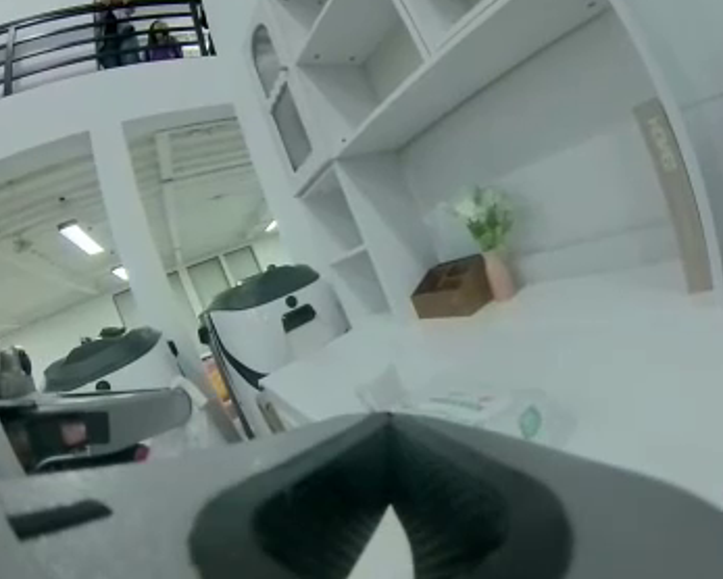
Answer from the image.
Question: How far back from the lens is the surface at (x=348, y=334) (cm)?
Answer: 106.0

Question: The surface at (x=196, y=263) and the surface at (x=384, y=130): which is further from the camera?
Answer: surface at (x=196, y=263)

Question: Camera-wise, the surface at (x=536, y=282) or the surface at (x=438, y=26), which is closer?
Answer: surface at (x=438, y=26)

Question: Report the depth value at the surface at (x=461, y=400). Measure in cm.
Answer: 32.2

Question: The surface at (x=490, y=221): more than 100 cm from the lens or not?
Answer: No.

